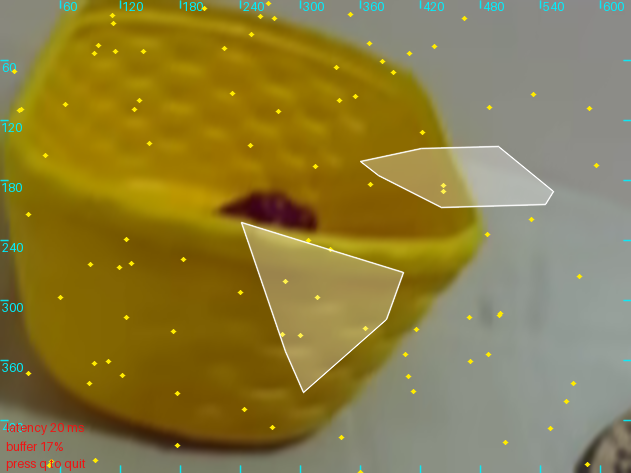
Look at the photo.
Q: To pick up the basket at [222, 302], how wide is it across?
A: 17.0 centimetres
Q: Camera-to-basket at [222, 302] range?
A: 34.8 centimetres
